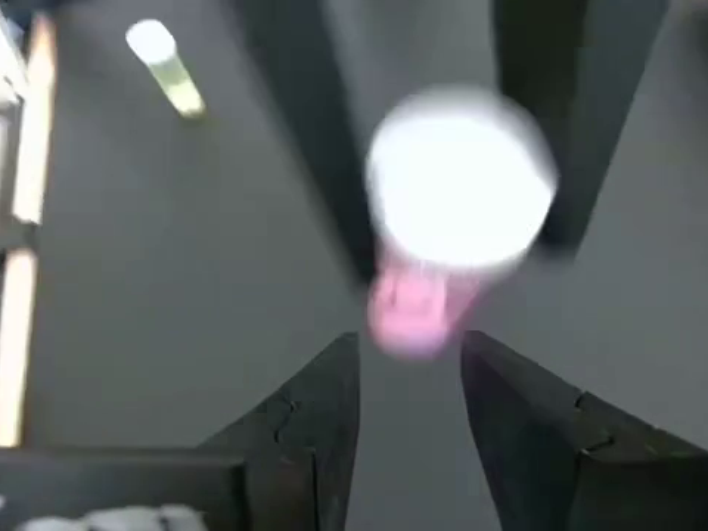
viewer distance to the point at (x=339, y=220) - 7 centimeters
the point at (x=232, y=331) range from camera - 29 centimeters
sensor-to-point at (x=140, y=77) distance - 40 centimeters
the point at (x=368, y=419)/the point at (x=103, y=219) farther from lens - the point at (x=103, y=219)
